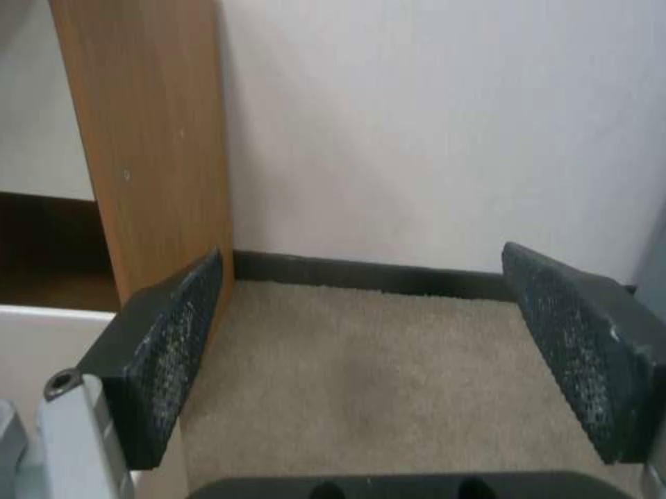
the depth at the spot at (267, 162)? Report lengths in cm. roughly 65.3 cm
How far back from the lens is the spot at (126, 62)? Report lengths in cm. roughly 34.0 cm
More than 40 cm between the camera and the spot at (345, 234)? yes
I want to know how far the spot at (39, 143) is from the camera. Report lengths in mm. roughly 309 mm
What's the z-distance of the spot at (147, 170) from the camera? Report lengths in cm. roughly 39.0 cm
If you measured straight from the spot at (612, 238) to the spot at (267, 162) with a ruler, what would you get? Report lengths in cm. roughly 71.5 cm
